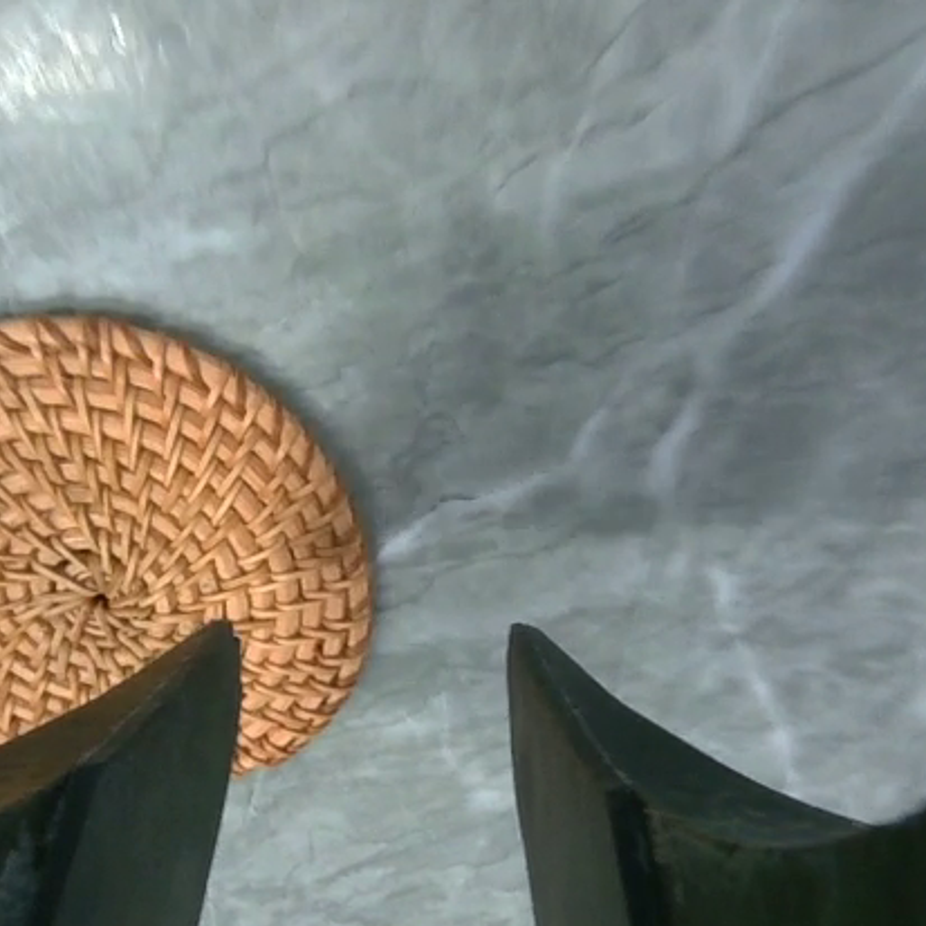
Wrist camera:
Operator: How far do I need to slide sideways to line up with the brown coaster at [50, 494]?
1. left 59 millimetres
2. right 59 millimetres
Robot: 1
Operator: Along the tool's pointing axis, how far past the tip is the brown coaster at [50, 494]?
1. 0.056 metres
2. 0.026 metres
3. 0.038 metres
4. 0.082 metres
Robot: 2
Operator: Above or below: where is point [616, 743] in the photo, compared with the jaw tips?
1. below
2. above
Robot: 1
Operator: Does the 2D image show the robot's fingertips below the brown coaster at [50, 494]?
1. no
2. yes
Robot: 2
